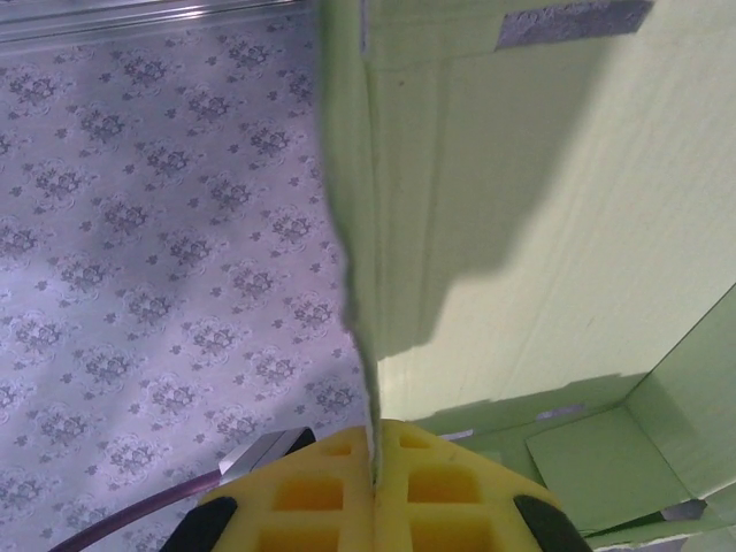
Question: What distance separates the spot at pixel (112, 503) from the spot at pixel (79, 43)? In inches, please.
Answer: about 22.2 in

Question: Say whether the spot at pixel (209, 331) is located less than 18 in from the camera that shot this. (Y/N)
Answer: N

Question: Identify the one closer to the camera: the spot at pixel (79, 43) or the spot at pixel (462, 458).
Answer: the spot at pixel (462, 458)

Question: What depth would a depth sensor at the camera report for the spot at pixel (208, 413)? In inches, please.
Answer: about 22.3 in

Question: Depth to the spot at pixel (239, 431), please. In inches, please.
Answer: about 22.6 in

Question: Could you work out the distance between the spot at pixel (208, 413) and the spot at pixel (30, 340)? In inches, please.
Answer: about 8.9 in

Question: What's the camera depth reading for the spot at pixel (112, 503)? In inches, please.
Answer: about 21.4 in

Question: Let me know the depth of the spot at pixel (30, 340). In inches, please.
Answer: about 21.0 in

